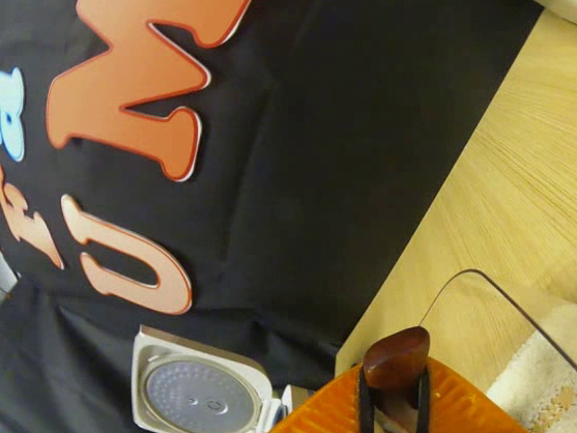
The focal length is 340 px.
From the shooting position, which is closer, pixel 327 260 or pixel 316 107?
pixel 316 107

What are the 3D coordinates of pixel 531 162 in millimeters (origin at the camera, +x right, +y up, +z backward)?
(249, 69, -274)

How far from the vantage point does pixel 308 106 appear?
16.09 inches

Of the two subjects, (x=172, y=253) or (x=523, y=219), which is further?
(x=172, y=253)

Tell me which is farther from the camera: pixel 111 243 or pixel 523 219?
pixel 111 243

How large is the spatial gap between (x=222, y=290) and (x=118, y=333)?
0.380 metres

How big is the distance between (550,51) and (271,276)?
597 mm

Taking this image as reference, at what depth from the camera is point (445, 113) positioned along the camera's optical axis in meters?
0.399

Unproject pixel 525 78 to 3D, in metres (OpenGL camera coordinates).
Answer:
(0.290, 0.213, -0.313)

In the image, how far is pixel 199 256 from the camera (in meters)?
0.576

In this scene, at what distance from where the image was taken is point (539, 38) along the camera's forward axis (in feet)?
0.955

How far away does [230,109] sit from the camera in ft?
1.353

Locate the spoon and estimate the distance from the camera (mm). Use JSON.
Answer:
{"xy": [396, 358], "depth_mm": 104}

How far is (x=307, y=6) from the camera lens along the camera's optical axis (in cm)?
33.3

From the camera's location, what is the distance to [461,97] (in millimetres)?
383

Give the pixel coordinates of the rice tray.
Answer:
(553, 380)

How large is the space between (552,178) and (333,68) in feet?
0.970

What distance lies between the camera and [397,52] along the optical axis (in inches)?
14.05

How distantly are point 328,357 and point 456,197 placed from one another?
56.8 centimetres
